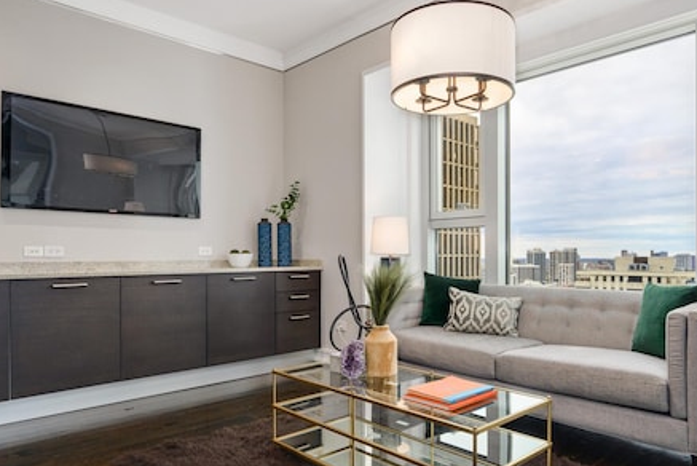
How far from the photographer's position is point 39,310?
119 inches

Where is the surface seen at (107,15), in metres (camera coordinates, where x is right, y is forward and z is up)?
(-1.70, 3.81, 1.54)

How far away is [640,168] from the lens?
3328 mm

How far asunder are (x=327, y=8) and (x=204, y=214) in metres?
1.87

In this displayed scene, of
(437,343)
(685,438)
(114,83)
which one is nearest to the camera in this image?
(685,438)

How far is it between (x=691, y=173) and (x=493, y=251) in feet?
4.54

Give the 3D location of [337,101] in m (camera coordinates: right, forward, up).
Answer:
(-0.09, 4.35, 1.08)

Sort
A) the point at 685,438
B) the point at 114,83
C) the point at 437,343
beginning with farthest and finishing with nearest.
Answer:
the point at 114,83 → the point at 437,343 → the point at 685,438

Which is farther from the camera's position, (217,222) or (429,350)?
(217,222)

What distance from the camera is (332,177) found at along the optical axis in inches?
172

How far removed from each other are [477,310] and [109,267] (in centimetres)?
259

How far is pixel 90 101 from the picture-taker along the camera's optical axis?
3.74 metres

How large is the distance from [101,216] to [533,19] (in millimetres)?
3201

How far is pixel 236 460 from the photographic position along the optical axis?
2391mm

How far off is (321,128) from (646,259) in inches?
106

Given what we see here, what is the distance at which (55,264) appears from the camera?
3.49 m

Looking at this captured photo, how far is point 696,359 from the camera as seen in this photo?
2.10m

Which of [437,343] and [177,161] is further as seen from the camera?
[177,161]

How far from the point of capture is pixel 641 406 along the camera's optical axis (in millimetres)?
2249

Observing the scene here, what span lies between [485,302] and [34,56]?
3.38 m

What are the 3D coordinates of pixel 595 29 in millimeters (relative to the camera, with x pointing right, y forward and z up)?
(1613, 3403, 1321)

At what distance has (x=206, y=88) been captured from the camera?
4.37 metres

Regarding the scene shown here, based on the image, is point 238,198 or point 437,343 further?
point 238,198
